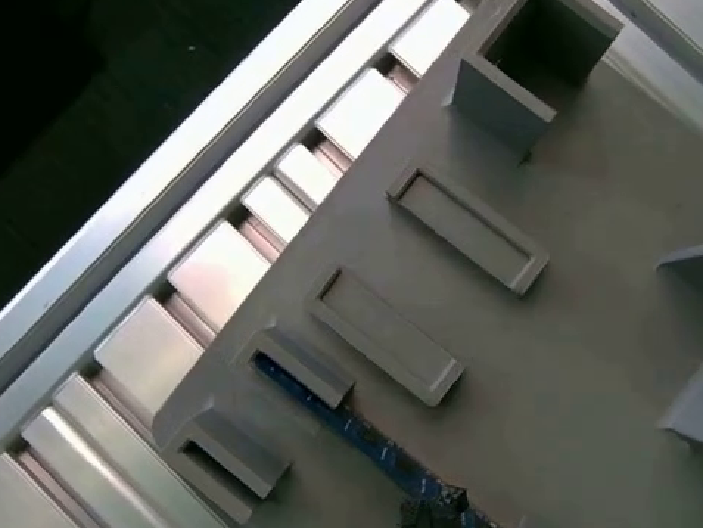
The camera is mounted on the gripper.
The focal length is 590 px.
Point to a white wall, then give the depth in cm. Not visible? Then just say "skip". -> skip
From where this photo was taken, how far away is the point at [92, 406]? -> ~22.0 centimetres
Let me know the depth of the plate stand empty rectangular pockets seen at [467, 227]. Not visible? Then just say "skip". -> ~19.5 centimetres
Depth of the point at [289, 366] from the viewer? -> ~18.3 centimetres
